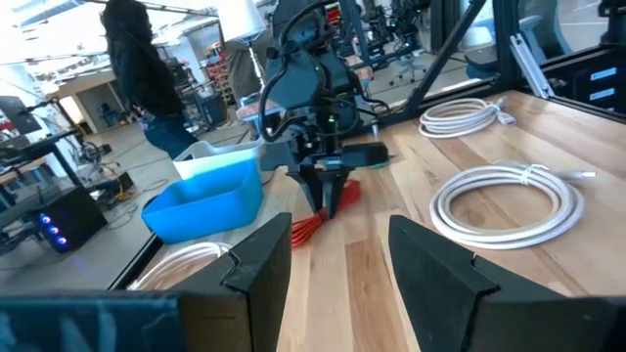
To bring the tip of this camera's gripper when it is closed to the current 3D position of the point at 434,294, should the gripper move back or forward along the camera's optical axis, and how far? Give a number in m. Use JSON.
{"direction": "back", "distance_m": 0.035}

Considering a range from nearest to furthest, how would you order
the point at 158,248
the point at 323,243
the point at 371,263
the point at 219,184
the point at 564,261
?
the point at 564,261
the point at 371,263
the point at 323,243
the point at 158,248
the point at 219,184

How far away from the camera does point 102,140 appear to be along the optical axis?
4280 mm

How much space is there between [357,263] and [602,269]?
0.705 ft

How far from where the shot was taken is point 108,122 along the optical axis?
14.382ft

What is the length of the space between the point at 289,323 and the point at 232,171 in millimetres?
373

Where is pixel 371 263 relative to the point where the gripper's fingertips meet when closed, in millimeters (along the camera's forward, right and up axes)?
(242, 52, -75)

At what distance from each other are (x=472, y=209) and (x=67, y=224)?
3.745 m

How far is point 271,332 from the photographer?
0.250ft

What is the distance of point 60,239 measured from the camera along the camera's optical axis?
3039mm

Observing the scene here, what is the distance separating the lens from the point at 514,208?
1.162 ft

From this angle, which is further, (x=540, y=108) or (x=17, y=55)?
(x=17, y=55)

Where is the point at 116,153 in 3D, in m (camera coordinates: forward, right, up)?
(4.381, -2.765, 0.362)

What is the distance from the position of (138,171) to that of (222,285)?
5009 mm

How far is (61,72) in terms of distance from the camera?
3.990 m

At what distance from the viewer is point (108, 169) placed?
4.059 meters

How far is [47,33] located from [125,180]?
2004 mm

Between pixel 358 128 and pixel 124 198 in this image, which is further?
pixel 124 198

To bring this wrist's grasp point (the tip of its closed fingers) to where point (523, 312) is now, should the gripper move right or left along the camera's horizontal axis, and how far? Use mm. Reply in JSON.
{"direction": "right", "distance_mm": 22}

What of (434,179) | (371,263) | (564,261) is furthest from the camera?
(434,179)

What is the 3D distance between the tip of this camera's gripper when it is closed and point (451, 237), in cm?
27.1

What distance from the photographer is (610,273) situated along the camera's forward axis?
0.253 meters

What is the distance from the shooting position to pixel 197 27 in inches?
163.11

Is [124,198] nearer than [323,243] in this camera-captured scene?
No

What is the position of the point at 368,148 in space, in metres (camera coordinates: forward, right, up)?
(0.395, 0.066, 0.038)

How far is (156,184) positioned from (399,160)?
3.933 m

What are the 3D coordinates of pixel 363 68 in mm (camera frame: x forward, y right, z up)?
(1540, 236, 537)
